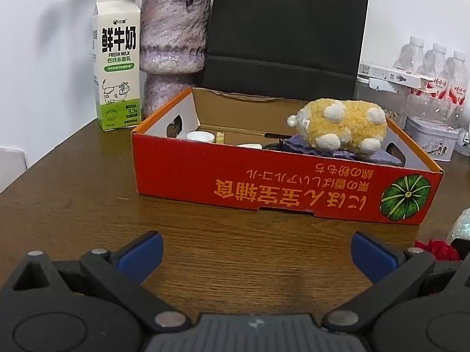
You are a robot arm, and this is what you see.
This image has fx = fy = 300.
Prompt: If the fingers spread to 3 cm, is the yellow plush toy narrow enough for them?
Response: nope

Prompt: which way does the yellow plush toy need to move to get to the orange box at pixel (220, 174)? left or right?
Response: left

